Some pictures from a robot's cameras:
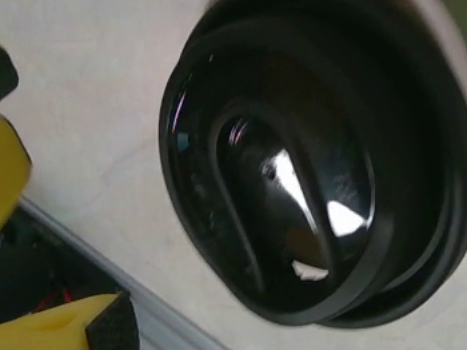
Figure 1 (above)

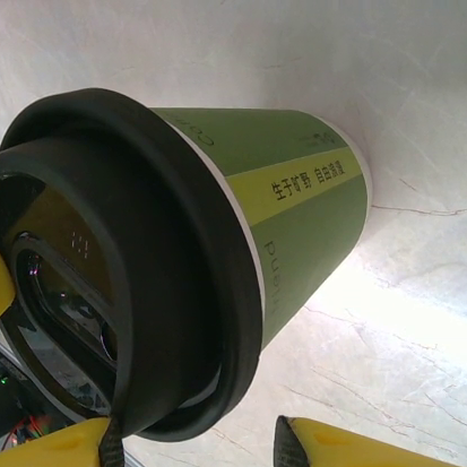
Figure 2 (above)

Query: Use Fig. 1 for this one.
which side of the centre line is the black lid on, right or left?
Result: right
